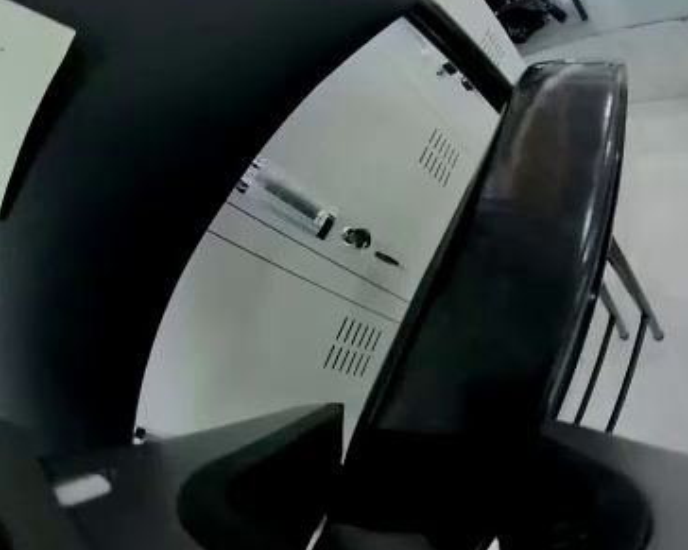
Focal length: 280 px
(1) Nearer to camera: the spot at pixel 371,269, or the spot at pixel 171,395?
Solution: The spot at pixel 171,395.
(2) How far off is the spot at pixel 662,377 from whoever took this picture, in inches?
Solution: Approx. 13.2 inches.
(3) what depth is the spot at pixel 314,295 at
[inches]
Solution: Approx. 12.3 inches.
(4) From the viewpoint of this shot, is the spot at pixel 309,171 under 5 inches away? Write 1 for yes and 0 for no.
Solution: 0
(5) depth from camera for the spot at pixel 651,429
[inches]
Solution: Approx. 12.4 inches.
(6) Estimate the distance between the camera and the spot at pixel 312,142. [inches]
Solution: Approx. 11.4 inches.
